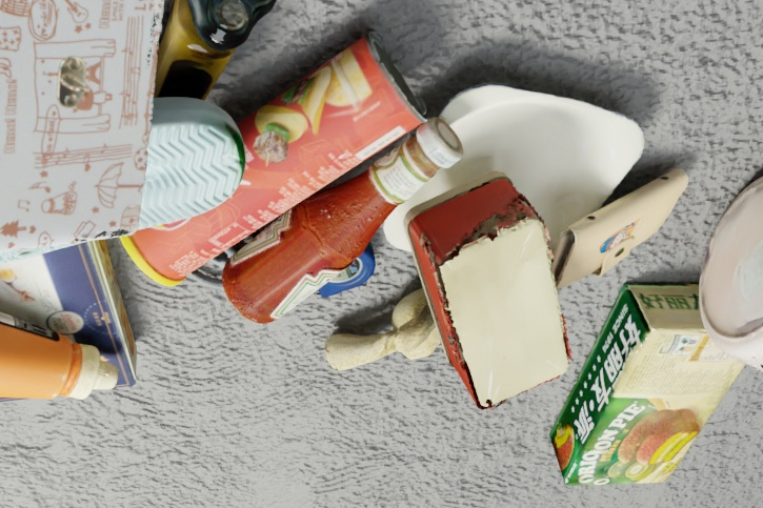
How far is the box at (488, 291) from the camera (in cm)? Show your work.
Edge pixels: (460, 190), (530, 389)
Real size across the line of sight ~ 15.3 cm
Size in pixels = sqrt((530 - 460)**2 + (389 - 190)**2) = 211 px
Focal length ~ 970 px
Distance = focal length * real size / size in pixels = 970 * 15.3 / 211 = 70.3 cm
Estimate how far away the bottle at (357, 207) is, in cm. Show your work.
Edge pixels: (229, 300), (462, 145)
Real size across the line of sight ~ 19.8 cm
Size in pixels = sqrt((462 - 229)**2 + (300 - 145)**2) = 280 px
Distance = focal length * real size / size in pixels = 970 * 19.8 / 280 = 68.6 cm
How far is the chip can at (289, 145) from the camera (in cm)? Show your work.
Edge pixels: (130, 255), (400, 74)
Real size across the line of sight ~ 21.8 cm
Size in pixels = sqrt((400 - 130)**2 + (255 - 74)**2) = 325 px
Distance = focal length * real size / size in pixels = 970 * 21.8 / 325 = 65.1 cm
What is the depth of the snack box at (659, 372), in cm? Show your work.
Edge pixels: (695, 283), (587, 485)
Real size across the line of sight ~ 21.5 cm
Size in pixels = sqrt((695 - 587)**2 + (485 - 283)**2) = 229 px
Distance = focal length * real size / size in pixels = 970 * 21.5 / 229 = 91.1 cm
